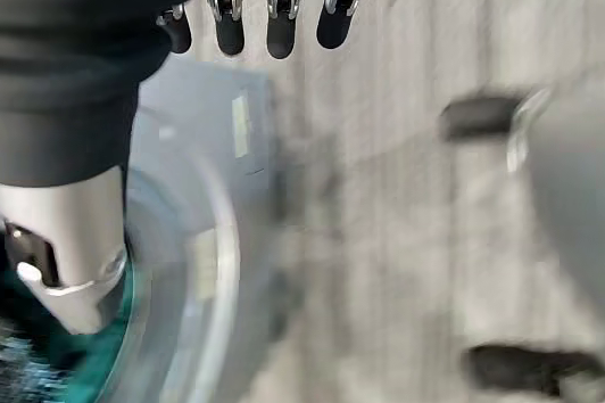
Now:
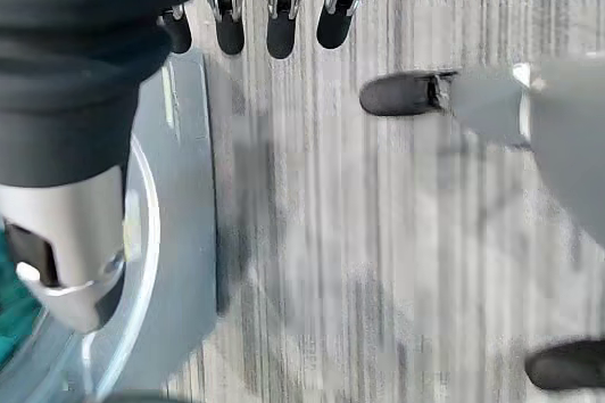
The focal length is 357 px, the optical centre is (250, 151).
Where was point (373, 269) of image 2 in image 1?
[448, 300]
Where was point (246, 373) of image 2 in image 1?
[304, 399]
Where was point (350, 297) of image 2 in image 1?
[423, 328]
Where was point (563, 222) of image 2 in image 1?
out of view
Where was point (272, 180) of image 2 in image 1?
[337, 204]
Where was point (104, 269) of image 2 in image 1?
on the gripper
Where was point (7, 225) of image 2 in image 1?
on the gripper
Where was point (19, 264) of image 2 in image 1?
on the gripper
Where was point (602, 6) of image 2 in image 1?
out of view
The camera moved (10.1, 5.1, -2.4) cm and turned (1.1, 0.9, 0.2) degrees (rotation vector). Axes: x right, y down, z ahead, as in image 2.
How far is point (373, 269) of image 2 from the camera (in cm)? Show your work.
In image 1: (448, 300)
Lens distortion: small
With the camera's turn undone = (448, 300) rotated by (-1.1, -0.9, -0.2) degrees = (443, 306)
Shift in x = 443 − 373 = 70 px
Pixels from centre = 443 − 250 = 193 px
Depth = (focal length × move right − pixels from centre × move ahead) ÷ shift = (357 × 10.1 − 193 × (-2.4)) ÷ 70 = (3605.7 − (-463.2)) ÷ 70 = 4068.9 ÷ 70 = 58.1 cm
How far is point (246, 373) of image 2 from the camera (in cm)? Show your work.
In image 1: (304, 399)
Lens distortion: small
With the camera's turn undone = (304, 399) rotated by (-1.1, -0.9, -0.2) degrees = (300, 409)
Shift in x = 300 − 246 = 54 px
Pixels from centre = 300 − 250 = 50 px
Depth = (focal length × move right − pixels from centre × move ahead) ÷ shift = (357 × 10.1 − 50 × (-2.4)) ÷ 54 = (3605.7 − (-120)) ÷ 54 = 3725.7 ÷ 54 = 69.0 cm
